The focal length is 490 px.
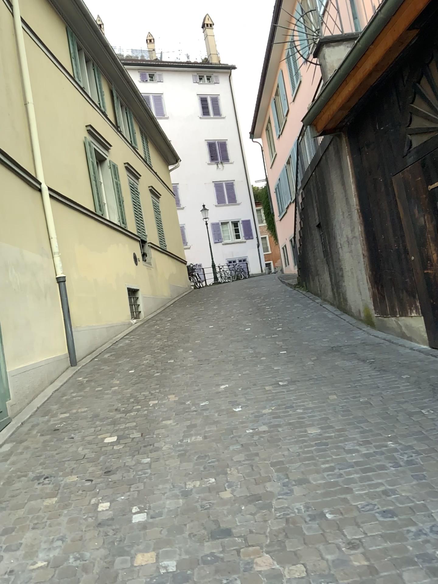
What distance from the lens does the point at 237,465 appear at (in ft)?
10.9

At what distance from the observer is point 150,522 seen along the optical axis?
272 cm

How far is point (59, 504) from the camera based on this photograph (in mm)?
3084

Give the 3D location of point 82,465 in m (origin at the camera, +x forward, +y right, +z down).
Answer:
(3.69, -1.04, 1.33)

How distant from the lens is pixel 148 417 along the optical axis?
469 cm

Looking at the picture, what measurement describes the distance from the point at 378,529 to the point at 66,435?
3050mm

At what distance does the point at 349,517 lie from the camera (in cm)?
252

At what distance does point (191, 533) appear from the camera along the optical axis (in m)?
2.56

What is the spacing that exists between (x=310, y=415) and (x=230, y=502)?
147 cm

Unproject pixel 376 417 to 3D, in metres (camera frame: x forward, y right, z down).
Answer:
(3.86, 1.24, 1.01)

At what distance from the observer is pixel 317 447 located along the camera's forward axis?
345cm

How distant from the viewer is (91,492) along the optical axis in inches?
126

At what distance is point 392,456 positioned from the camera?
124 inches

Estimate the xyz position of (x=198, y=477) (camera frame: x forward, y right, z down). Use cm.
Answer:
(322, -14, 123)
